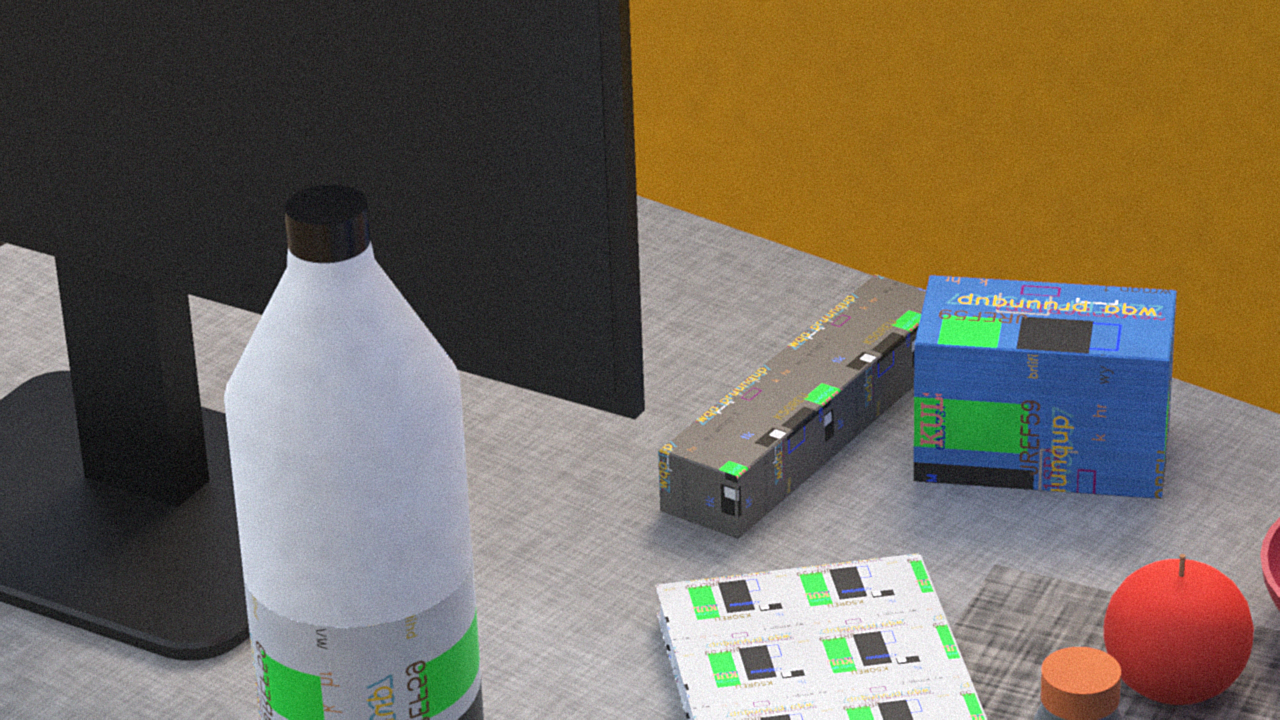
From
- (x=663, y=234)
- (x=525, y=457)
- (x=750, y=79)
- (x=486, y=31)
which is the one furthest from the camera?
(x=750, y=79)

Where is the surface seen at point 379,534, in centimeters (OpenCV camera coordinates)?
(-9.6, 6.4, 131.6)

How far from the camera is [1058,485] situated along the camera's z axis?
1.673m

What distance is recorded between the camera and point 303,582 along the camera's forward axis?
1.329 m

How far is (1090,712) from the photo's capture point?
134.8 centimetres

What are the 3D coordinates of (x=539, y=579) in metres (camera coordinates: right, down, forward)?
(-0.046, 0.100, 1.628)

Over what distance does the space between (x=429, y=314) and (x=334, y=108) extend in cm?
9.8

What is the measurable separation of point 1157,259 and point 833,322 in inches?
15.13

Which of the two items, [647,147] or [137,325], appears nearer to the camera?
[137,325]

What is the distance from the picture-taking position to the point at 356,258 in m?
1.291

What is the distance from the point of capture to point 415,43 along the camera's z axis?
1.446m

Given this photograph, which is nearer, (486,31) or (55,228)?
(486,31)

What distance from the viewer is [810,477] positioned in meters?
1.693

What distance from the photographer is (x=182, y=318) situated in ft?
5.369

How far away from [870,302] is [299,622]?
0.502m

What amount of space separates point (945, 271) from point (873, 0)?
0.176 metres

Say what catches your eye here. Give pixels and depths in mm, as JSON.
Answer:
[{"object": "bottle", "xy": [352, 489], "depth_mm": 1304}]

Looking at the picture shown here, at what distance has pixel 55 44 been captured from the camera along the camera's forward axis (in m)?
1.552
